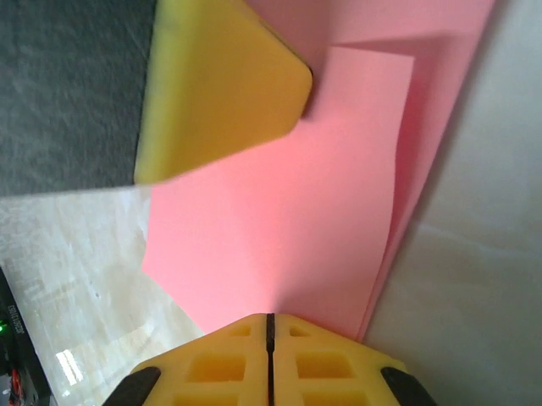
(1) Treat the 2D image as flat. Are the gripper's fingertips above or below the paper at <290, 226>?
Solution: below
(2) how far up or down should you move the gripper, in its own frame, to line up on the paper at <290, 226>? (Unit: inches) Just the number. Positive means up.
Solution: 1.1
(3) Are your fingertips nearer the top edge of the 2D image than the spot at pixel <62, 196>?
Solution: no
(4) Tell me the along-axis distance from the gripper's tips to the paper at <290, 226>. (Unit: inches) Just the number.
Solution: 0.4
